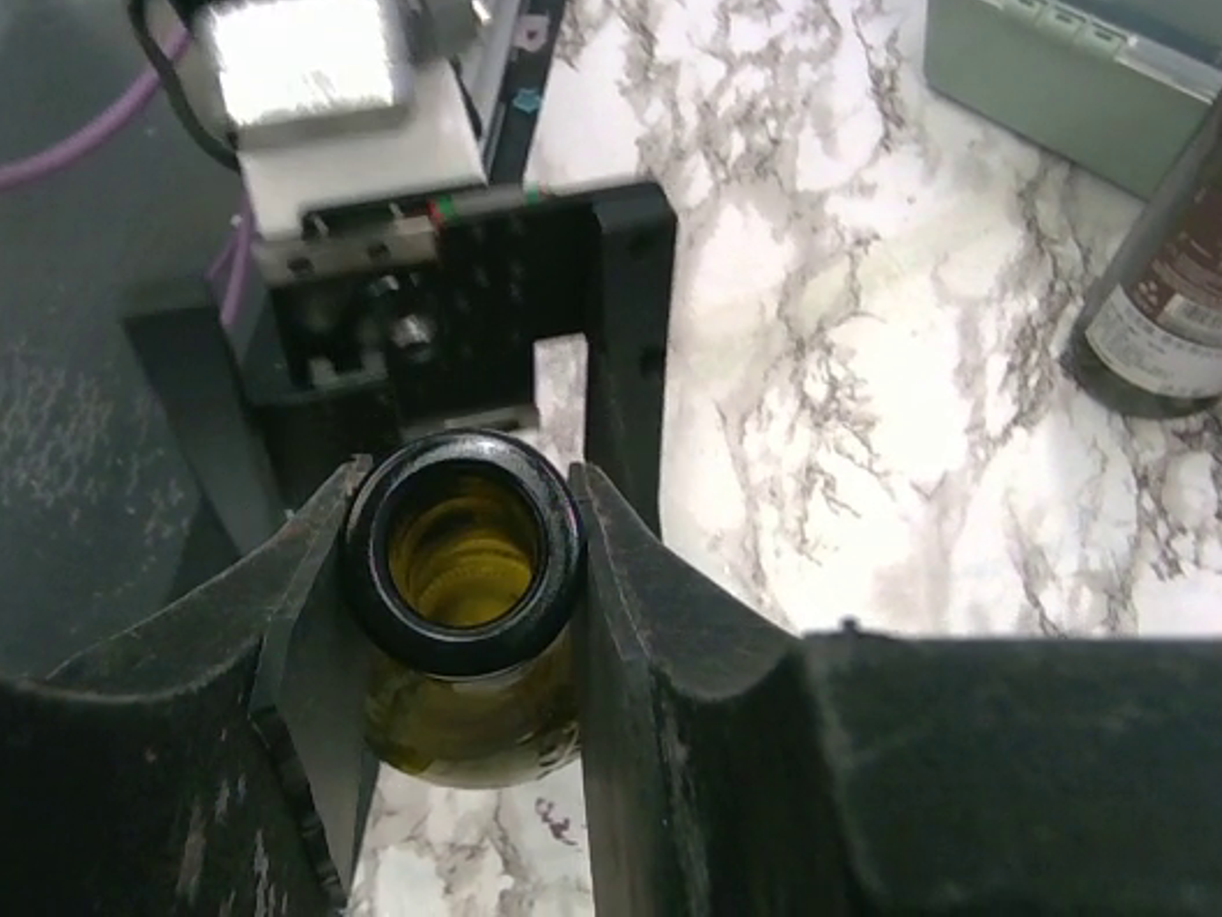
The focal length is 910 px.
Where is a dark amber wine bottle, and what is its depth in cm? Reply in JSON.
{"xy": [466, 547], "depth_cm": 12.6}
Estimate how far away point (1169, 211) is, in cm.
35.4
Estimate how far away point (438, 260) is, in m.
0.24
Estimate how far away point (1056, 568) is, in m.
0.42
